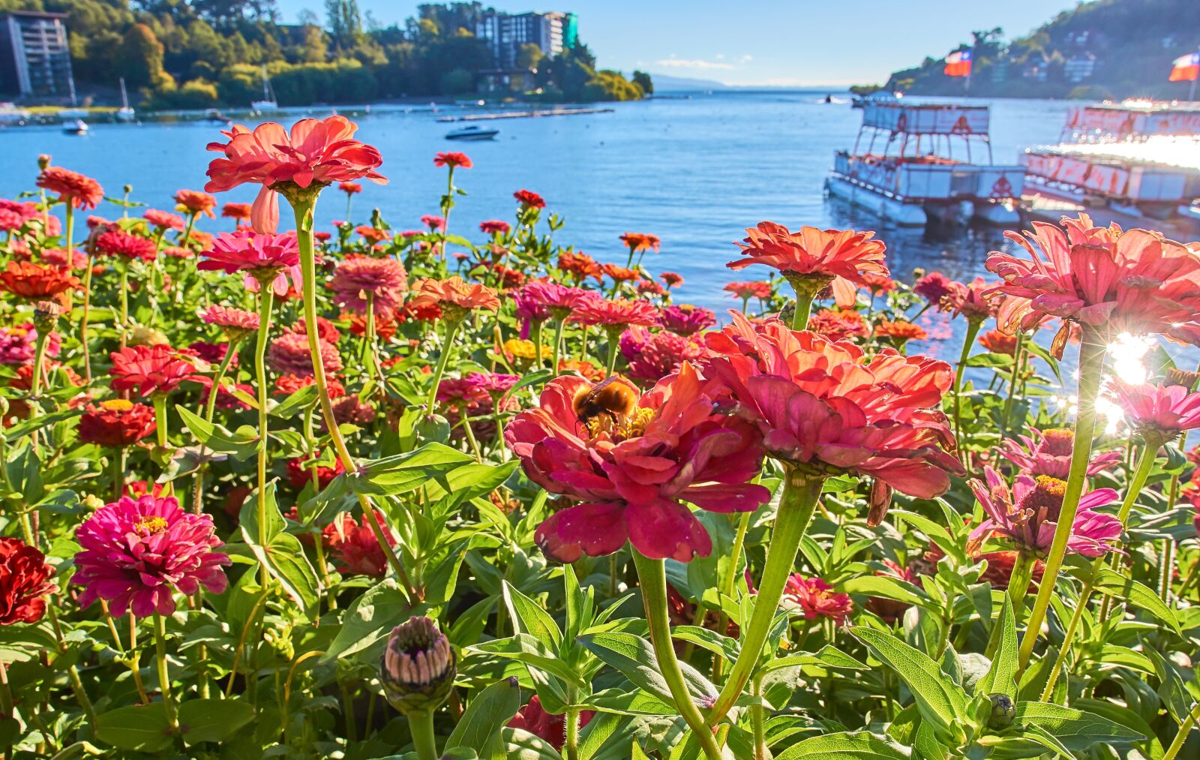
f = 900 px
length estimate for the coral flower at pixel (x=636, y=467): 8 centimetres
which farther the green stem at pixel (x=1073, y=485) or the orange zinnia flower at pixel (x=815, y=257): the orange zinnia flower
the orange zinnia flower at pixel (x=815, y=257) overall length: 8 centimetres
